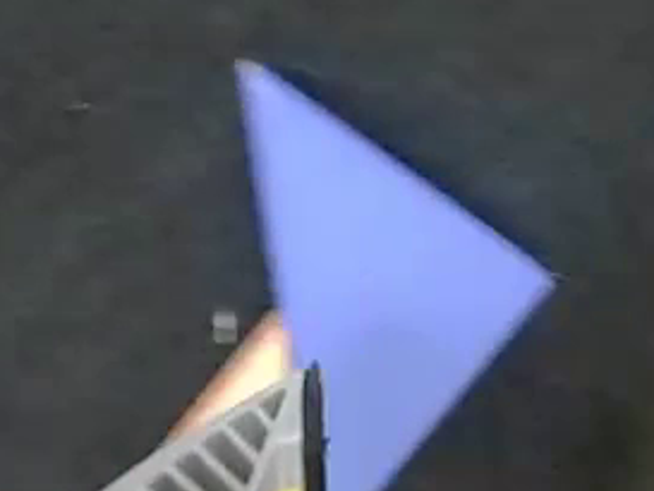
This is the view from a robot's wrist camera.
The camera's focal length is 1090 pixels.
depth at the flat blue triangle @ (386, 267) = 14 centimeters
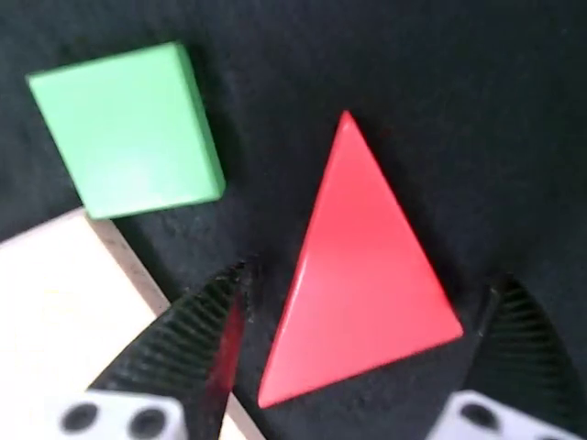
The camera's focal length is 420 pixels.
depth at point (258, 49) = 9 centimeters
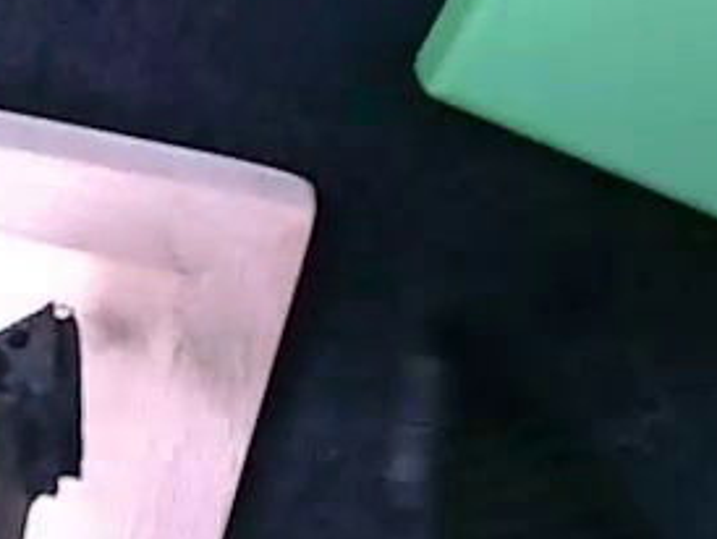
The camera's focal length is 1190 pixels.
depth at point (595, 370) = 14 centimeters
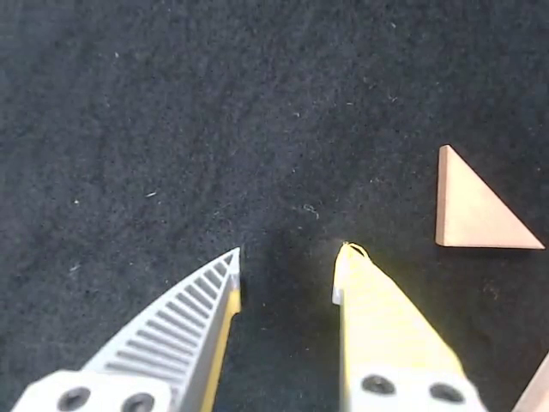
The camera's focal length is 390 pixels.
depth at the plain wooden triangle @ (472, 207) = 14 centimeters
